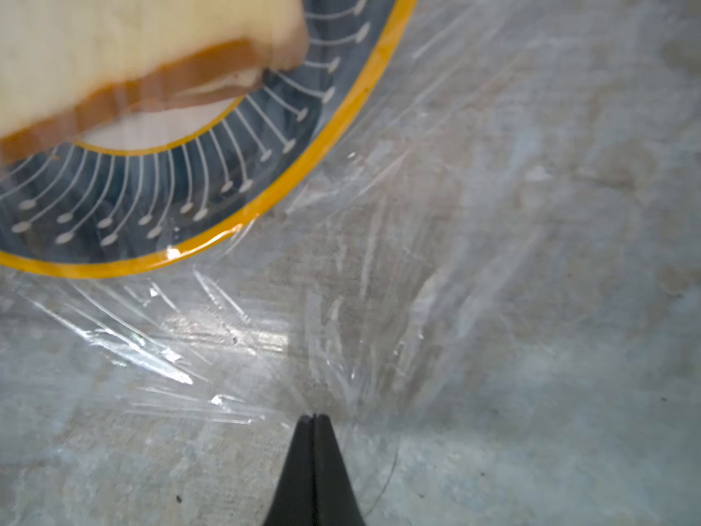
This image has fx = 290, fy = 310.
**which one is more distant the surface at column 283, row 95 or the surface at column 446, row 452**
surface at column 446, row 452

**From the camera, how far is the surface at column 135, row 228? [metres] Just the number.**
0.094

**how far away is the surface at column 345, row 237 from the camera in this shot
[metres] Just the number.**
0.114

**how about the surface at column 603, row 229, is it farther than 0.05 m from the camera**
yes

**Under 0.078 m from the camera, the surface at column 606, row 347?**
no

